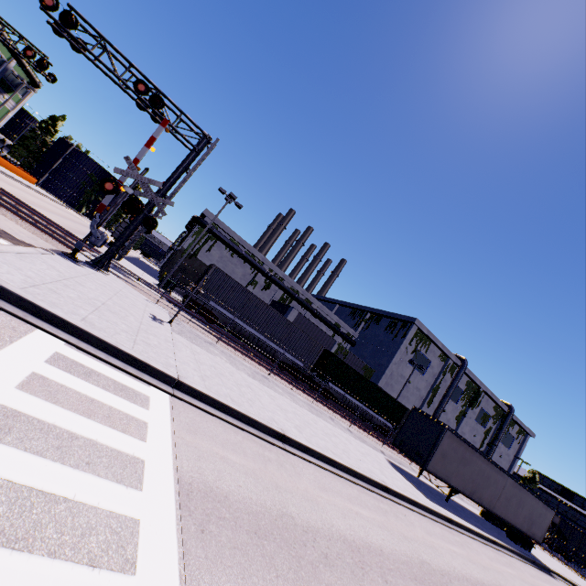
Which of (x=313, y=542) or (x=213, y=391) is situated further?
(x=213, y=391)

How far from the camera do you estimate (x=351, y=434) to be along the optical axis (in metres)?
20.6

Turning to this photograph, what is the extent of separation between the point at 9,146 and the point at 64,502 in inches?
2474

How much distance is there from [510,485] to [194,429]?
24.1 metres

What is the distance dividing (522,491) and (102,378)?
27.5m

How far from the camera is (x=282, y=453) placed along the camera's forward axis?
796 centimetres

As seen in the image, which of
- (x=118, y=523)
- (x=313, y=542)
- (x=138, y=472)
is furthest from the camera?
(x=313, y=542)

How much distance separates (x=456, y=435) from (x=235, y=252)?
31.1 meters

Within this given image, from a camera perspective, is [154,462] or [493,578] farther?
[493,578]

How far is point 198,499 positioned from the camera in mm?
4082

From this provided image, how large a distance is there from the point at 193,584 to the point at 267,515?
84.9 inches

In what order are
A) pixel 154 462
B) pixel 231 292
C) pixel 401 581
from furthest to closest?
pixel 231 292 → pixel 401 581 → pixel 154 462

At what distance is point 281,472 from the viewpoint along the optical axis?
267 inches

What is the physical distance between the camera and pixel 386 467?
15.3m

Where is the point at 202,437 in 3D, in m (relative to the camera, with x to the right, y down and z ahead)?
(-1.81, 2.89, 5.87)

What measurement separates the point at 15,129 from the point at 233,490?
95.8 meters

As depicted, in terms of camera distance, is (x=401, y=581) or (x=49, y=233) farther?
(x=49, y=233)

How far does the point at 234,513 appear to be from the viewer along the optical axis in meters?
4.32

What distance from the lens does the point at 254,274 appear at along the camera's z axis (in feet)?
138

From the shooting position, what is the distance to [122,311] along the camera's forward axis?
977cm

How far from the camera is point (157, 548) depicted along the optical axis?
3006mm

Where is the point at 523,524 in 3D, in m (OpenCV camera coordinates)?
(16.38, 16.45, 20.84)

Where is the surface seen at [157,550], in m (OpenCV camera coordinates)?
(-1.38, 2.63, 2.99)
